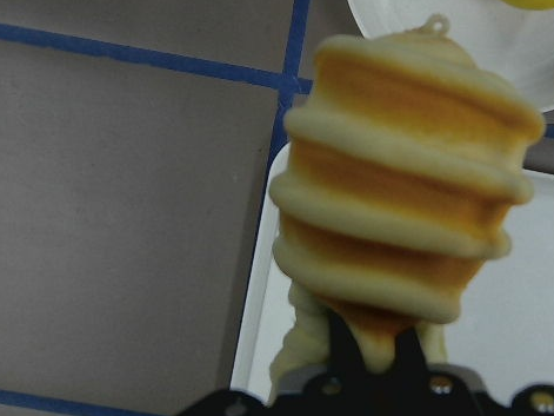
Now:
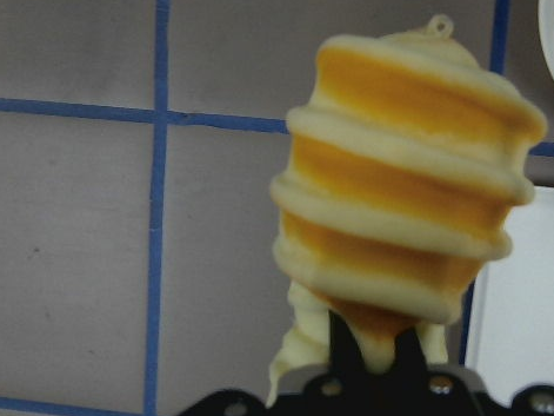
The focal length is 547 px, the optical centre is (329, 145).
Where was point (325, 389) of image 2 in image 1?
on the gripper
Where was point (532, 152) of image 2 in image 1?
hidden
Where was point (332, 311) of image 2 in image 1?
moved
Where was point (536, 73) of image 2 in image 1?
[346, 9]
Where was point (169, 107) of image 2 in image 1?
out of view
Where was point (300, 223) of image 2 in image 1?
moved
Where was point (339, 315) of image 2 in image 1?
moved
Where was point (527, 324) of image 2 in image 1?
hidden
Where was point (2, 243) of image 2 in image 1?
out of view
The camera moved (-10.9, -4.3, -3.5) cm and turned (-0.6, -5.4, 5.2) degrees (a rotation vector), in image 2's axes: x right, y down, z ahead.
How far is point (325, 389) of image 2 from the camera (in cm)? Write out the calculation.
In image 1: it moves with the camera, so can't triangulate
Estimated depth ~ 11.3 cm
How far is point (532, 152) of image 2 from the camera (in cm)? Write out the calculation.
In image 1: hidden, so can't triangulate
Estimated depth ~ 38.8 cm
